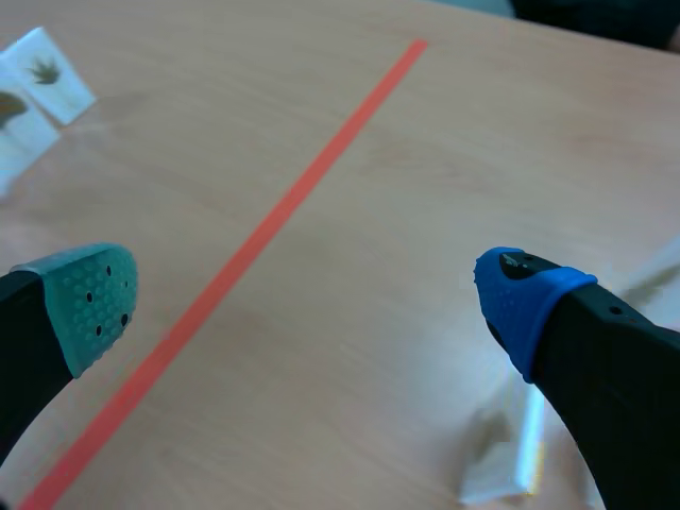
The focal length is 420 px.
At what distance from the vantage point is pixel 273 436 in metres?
0.29

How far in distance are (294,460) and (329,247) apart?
174 mm

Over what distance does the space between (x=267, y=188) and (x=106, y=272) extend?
1.053 ft

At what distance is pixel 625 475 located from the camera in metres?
0.07

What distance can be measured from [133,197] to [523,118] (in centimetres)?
41.6

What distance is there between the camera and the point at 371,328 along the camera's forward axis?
0.33 meters

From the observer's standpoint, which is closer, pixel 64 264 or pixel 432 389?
pixel 64 264

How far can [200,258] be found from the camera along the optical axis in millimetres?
373

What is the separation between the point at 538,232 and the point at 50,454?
1.386ft

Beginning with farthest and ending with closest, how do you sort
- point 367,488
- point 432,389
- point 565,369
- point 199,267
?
point 199,267 → point 432,389 → point 367,488 → point 565,369

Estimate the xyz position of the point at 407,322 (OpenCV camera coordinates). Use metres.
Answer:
(0.048, 0.055, 0.332)

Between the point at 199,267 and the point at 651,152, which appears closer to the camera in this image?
the point at 199,267

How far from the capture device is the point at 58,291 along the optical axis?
0.279ft

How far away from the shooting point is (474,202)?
1.277 feet

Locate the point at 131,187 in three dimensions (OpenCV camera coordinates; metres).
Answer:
(-0.221, -0.067, 0.424)

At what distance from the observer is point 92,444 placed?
0.970 feet

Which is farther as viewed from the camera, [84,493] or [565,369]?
[84,493]

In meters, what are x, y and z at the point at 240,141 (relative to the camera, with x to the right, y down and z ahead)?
(-0.114, -0.120, 0.448)

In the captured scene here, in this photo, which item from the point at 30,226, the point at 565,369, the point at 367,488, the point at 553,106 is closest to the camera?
the point at 565,369

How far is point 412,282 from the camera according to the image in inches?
13.77

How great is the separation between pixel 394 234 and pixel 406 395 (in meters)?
0.14

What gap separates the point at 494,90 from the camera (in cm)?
46.9

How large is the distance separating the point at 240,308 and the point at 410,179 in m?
0.20
